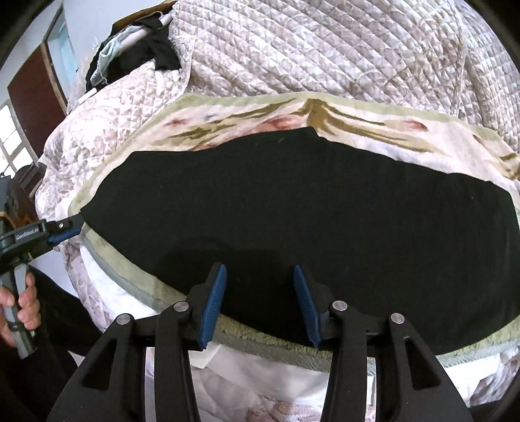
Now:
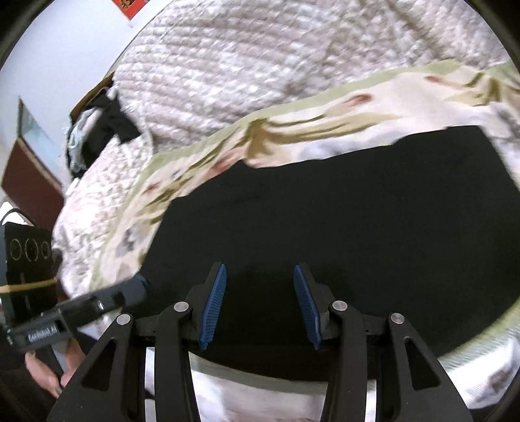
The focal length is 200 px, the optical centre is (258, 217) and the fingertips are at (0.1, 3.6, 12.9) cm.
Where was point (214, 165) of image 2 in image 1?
[268, 121]
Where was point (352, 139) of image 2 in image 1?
[412, 154]
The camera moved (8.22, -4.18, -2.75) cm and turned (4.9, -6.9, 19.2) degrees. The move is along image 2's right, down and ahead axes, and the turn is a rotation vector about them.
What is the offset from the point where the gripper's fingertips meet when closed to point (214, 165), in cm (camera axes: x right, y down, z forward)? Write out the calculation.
In image 1: (268, 121)
Lens distortion: small
Corrected for the turn = (268, 121) rotated by (-4.9, 6.9, -19.2) degrees = (263, 139)
Parallax in x = 263 − 214 = 49 px
Pixels from centre = 263 − 258 = 5 px
Depth = (focal length × move right − pixels from centre × move ahead) / parallax = (200 × 8.22 − 5 × (-2.75)) / 49 = (1644 − (-13.75)) / 49 = 1657.75 / 49 = 33.8 cm
Right of the camera ≈ -7.8 cm
Down from the camera ≈ -9.1 cm
Offset = (right, down, depth) − fingertips = (-7.8, -9.1, 33.8) − (0.1, 3.6, 12.9) = (-7.9, -12.7, 20.9) cm
If I closed now, would that point be between the fingertips? no
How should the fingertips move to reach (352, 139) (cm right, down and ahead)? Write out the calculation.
In image 1: (412, 154)
Lens distortion: too large to triangulate
Depth by eye ≈ 21.8 cm
Right of the camera ≈ 11.8 cm
Down from the camera ≈ -9.9 cm
Offset = (right, down, depth) − fingertips = (11.8, -9.9, 21.8) − (0.1, 3.6, 12.9) = (11.7, -13.5, 8.9) cm
If I closed now, would that point be between the fingertips? no
